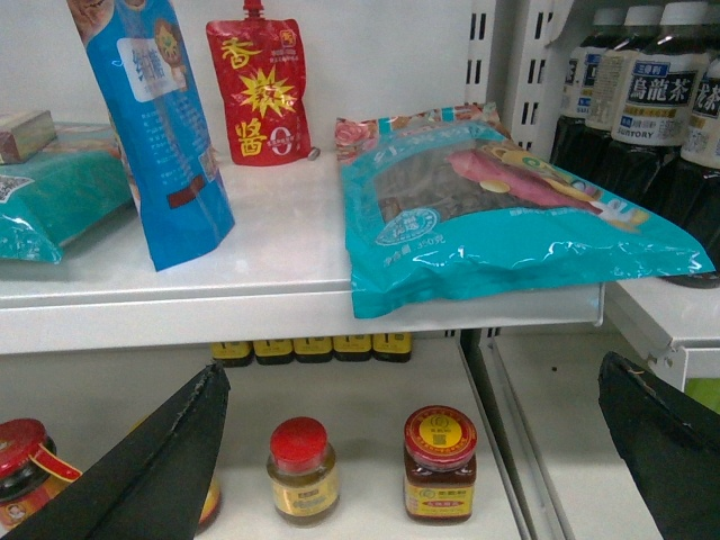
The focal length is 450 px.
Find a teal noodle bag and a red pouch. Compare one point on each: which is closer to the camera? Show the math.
Teal noodle bag: at (458, 216), depth ≈ 28.0 cm
Red pouch: at (259, 56), depth ≈ 47.8 cm
Compare the depths: 28.0 < 47.8
Closer to the camera: teal noodle bag
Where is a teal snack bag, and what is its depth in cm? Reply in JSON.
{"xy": [133, 44], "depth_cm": 25.6}
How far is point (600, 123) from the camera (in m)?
0.462
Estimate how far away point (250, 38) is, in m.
0.467
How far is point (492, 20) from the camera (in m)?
0.532
